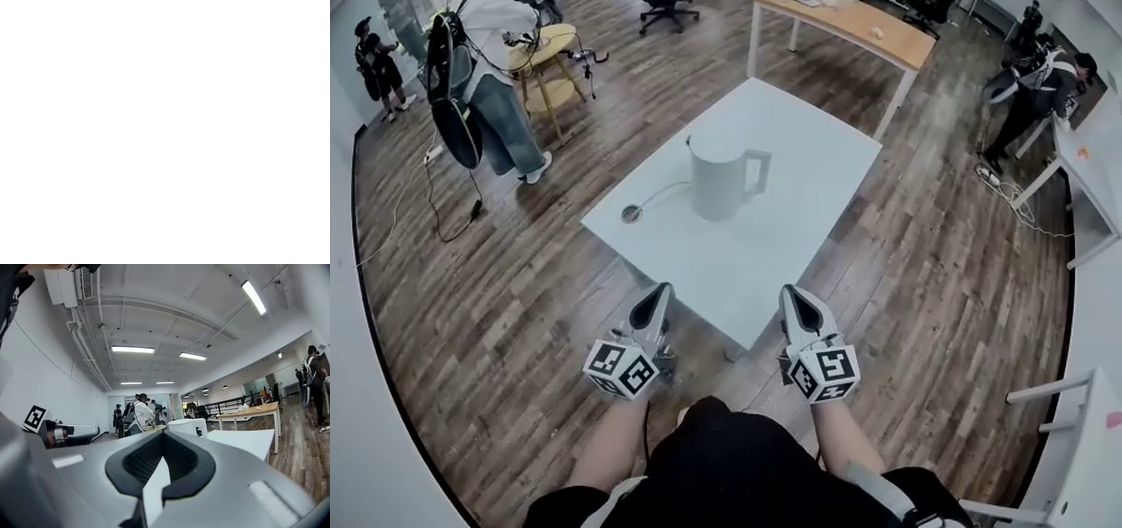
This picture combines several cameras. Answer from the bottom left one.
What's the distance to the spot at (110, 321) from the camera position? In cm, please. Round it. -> 175
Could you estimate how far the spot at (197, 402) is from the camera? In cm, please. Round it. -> 646
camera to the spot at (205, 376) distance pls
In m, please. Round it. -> 4.52
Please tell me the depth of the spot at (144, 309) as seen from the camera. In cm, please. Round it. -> 149
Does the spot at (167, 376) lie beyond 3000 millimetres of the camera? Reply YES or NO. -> YES.
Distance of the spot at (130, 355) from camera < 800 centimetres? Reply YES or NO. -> YES.
